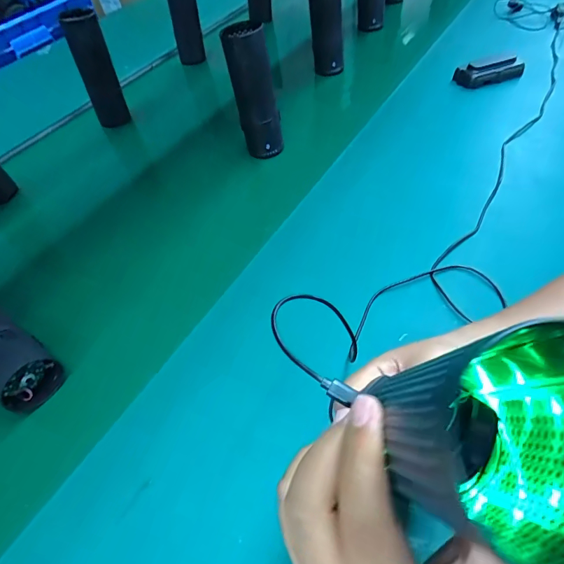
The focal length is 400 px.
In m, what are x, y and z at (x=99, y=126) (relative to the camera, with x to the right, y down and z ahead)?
(-0.317, -0.271, 0.697)

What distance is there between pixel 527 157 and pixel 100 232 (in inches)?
26.88

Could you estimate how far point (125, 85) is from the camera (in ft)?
2.75

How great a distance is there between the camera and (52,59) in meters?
0.90

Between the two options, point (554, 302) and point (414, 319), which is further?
point (414, 319)

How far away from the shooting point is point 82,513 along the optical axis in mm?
317

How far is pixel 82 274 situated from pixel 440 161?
59.1cm

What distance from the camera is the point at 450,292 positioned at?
1.331 feet

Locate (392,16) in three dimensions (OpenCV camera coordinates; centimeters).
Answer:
(24.2, -58.4, 88.1)

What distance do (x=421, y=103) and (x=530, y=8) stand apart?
1.364ft

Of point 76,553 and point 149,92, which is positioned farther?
point 149,92

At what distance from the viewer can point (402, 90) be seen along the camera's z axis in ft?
2.20

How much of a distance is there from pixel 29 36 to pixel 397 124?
935 millimetres

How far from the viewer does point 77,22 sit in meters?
0.59

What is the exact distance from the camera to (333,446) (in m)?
0.16

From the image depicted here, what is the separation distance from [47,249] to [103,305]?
124mm

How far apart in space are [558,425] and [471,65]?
0.69 meters

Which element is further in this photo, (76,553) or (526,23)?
(526,23)

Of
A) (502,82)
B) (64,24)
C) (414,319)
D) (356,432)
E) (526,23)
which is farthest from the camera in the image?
(526,23)

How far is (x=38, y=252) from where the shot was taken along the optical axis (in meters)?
0.64

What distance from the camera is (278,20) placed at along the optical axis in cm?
122.2

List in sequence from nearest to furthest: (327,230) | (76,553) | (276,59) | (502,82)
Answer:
1. (76,553)
2. (327,230)
3. (502,82)
4. (276,59)

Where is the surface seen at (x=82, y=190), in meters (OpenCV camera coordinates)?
(-0.341, -0.156, 0.686)
